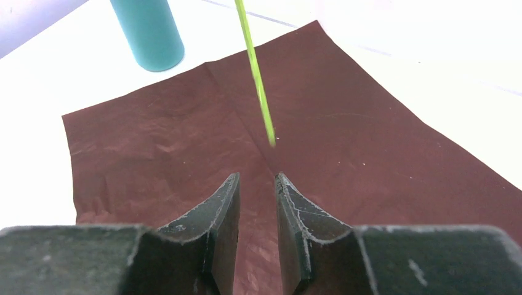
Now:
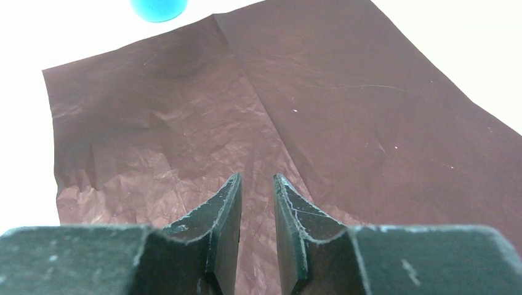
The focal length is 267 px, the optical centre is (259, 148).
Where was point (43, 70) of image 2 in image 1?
[62, 116]
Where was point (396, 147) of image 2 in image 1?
[363, 164]
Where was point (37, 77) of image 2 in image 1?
[57, 121]
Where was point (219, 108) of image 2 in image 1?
[213, 139]
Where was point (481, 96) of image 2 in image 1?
[431, 118]
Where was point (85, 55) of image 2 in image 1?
[98, 101]
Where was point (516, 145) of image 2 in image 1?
[461, 157]
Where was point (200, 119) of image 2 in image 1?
[197, 149]
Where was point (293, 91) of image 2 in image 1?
[275, 122]
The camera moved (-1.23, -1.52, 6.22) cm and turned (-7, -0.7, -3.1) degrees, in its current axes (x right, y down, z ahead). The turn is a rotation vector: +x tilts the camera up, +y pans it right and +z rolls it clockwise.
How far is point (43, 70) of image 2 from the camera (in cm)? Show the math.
Match in image 1: (62, 116)
Lens distortion: small
Without the rotation = (62, 116) rotated by (7, 0.7, 3.1) degrees = (65, 72)
Disparity in x = 65 − 43 = 22 px
Pixels from centre = 65 − 259 = -194 px
Depth = (focal length × move right − pixels from centre × move ahead) ÷ disparity = (267 × (-1.23) − (-194) × 6.22) ÷ 22 = (-328.41 − (-1206.68)) ÷ 22 = 878.27 ÷ 22 = 39.9 cm
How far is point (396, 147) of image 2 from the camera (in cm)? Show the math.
Match in image 1: (363, 164)
Lens distortion: small
Without the rotation = (363, 164) rotated by (7, 0.7, 3.1) degrees = (367, 137)
Disparity in x = 367 − 396 = -29 px
Pixels from centre = 367 − 259 = 108 px
Depth = (focal length × move right − pixels from centre × move ahead) ÷ disparity = (267 × (-1.23) − 108 × 6.22) ÷ (-29) = (-328.41 − 671.76) ÷ (-29) = -1000.17 ÷ (-29) = 34.5 cm
